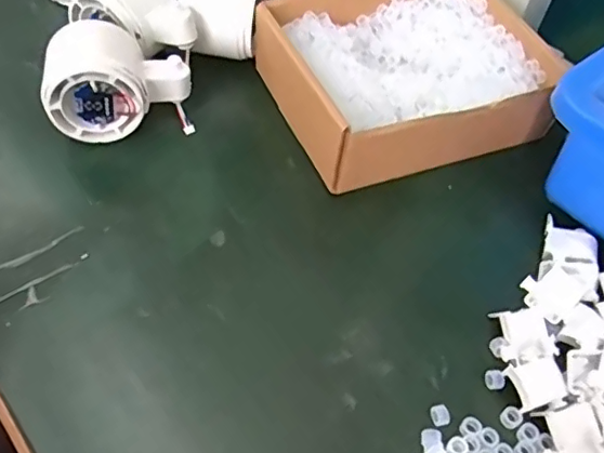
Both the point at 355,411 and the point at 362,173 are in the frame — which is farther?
the point at 362,173

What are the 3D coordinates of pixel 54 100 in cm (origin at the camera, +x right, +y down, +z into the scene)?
(-14.2, -7.3, 34.7)

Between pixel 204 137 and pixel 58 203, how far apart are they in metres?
0.099

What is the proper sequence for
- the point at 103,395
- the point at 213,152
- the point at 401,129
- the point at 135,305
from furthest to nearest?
the point at 213,152 > the point at 401,129 > the point at 135,305 > the point at 103,395

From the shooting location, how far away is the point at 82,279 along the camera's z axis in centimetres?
31.3

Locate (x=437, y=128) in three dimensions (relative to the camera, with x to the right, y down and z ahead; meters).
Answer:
(0.079, -0.057, 0.355)

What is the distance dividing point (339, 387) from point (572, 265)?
15.0 cm

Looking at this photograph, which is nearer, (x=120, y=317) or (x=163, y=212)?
(x=120, y=317)

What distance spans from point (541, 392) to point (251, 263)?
0.156 metres

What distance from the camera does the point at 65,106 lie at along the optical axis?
13.83 inches

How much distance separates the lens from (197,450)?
10.56 inches

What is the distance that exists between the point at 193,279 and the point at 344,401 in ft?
0.321

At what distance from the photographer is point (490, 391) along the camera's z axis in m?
0.297

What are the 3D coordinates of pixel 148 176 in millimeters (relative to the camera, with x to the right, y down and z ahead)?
(-92, -30, 365)

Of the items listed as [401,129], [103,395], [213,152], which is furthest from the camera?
[213,152]

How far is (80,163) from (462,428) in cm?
25.8

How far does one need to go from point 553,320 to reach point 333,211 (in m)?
0.132

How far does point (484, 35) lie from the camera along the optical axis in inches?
16.69

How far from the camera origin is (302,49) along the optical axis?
1.310 ft

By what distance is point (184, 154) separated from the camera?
38.0 cm

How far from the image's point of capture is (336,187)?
0.365 metres

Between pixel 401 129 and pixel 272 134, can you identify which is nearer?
pixel 401 129

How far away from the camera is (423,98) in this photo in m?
0.391
